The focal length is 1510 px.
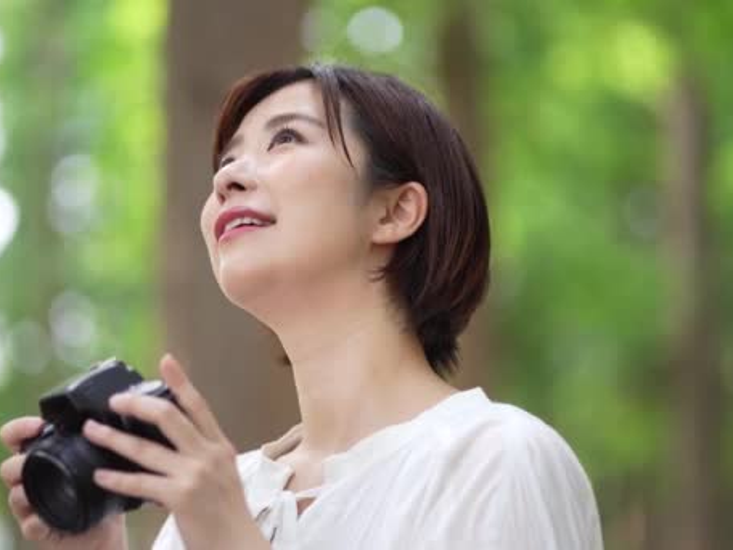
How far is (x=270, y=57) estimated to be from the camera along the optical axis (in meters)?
7.66

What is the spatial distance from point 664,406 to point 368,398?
1466cm

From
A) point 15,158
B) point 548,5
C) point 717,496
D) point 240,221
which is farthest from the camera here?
point 15,158

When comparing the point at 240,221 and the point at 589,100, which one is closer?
the point at 240,221

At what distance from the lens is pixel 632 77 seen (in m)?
13.9

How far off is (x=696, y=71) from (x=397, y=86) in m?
8.96

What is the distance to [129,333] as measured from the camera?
62.5ft

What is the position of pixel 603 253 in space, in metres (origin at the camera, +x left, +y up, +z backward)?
(-2.47, 0.23, -15.83)

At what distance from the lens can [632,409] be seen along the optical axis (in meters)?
17.6

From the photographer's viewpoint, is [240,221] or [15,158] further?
[15,158]

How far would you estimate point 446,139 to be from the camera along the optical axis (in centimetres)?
336

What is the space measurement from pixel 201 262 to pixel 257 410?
2.65 ft

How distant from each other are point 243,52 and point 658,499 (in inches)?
567

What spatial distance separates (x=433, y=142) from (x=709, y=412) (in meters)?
12.7

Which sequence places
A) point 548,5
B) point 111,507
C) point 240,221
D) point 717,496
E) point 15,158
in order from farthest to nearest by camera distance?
point 15,158 → point 717,496 → point 548,5 → point 240,221 → point 111,507

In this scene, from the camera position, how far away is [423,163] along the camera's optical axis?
3.34 m

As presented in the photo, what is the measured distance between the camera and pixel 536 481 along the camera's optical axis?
9.36ft

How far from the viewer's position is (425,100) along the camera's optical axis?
3.42m

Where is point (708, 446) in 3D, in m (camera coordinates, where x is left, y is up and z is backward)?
(-3.46, -1.74, -15.44)

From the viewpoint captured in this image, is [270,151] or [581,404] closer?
[270,151]

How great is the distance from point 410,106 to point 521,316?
12772mm

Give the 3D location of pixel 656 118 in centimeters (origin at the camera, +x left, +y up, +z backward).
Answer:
(-334, 180, -1750)

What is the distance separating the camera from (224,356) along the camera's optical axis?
24.4ft
